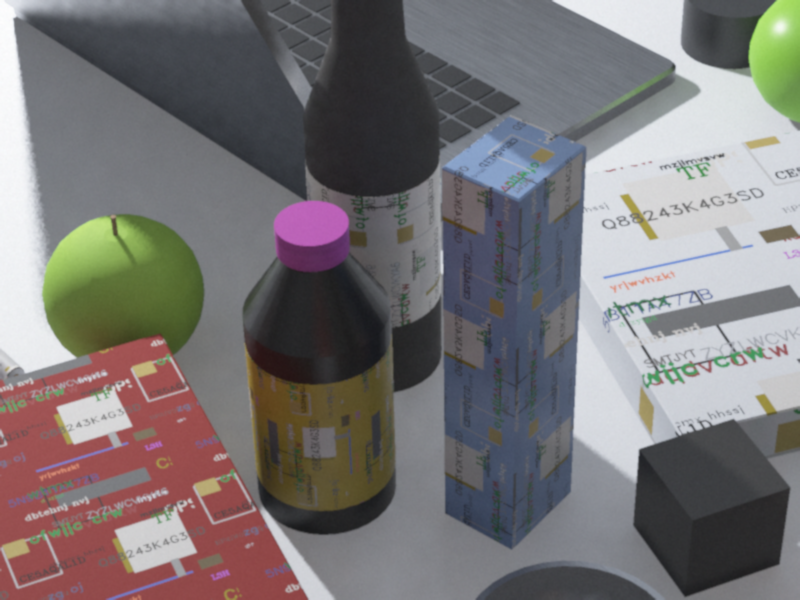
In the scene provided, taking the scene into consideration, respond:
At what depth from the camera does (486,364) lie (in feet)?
2.672

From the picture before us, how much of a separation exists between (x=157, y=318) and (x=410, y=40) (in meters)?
0.311

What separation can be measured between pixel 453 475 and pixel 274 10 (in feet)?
1.382

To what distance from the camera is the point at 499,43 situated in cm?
116.3

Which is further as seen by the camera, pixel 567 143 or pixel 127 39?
pixel 127 39

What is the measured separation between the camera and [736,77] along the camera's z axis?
115.3 centimetres

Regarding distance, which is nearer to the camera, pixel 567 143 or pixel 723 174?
pixel 567 143

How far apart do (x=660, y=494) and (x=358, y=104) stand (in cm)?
20.7

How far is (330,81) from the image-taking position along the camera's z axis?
0.860 metres

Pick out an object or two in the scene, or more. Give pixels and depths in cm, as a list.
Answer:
- box [511,326]: 79.2 cm
- laptop [267,93]: 95.9 cm

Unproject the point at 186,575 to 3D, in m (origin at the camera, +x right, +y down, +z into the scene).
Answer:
(-0.085, 0.109, 0.799)

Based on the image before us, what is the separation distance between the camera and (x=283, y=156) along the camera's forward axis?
1.032 meters

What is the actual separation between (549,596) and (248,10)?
283 mm

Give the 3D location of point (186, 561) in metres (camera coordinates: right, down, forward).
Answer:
(-0.085, 0.104, 0.805)

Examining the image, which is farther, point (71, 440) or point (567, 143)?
point (71, 440)

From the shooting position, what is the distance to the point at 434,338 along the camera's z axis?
94.9cm

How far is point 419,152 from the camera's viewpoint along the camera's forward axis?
2.863ft

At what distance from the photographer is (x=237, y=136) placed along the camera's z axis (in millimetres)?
1068
